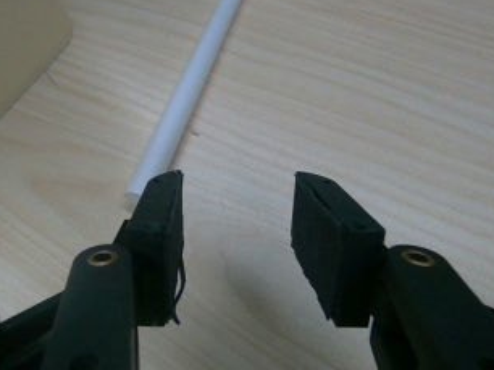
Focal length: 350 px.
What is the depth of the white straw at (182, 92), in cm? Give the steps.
Real span ~ 1.3 cm
Opposite edges: (174, 89), (198, 99)
Span in pixels = sqrt((198 - 174)**2 + (99 - 89)**2) = 26 px
Depth = focal length * real span / span in pixels = 350 * 1.3 / 26 = 17.5 cm
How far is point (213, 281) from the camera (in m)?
0.133
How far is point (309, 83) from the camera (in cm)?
18.0
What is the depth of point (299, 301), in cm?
12.8
